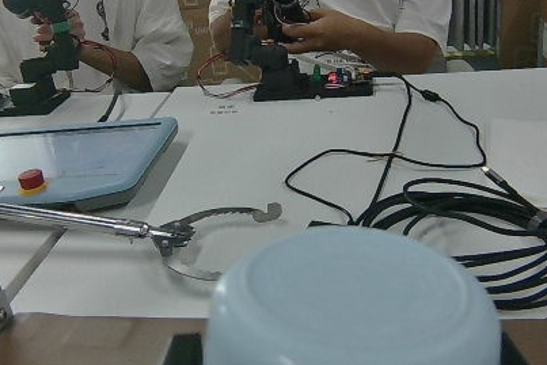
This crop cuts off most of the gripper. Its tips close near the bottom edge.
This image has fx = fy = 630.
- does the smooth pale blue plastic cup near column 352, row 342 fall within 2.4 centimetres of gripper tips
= nope
